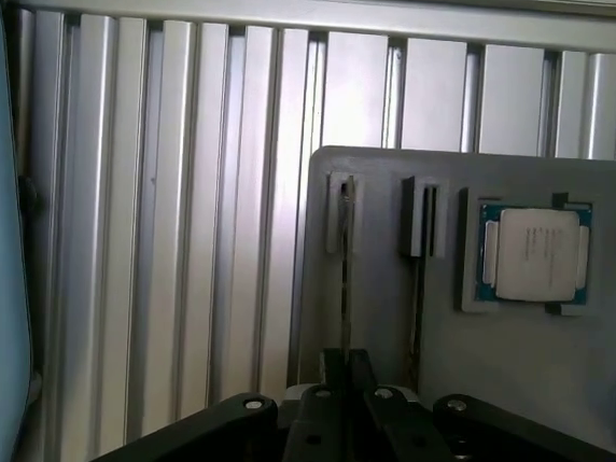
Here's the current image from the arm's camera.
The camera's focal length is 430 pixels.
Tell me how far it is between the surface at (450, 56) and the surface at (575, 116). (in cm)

7.1 cm

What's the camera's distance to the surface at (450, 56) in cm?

21.1 cm

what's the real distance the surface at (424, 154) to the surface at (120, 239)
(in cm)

15.5 cm

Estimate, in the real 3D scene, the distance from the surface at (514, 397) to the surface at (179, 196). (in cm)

19.3 cm

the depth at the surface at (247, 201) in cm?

21.1 cm

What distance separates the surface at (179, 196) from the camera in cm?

21.0 cm

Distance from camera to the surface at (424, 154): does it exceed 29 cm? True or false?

false

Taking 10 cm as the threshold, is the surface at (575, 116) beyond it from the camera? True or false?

true

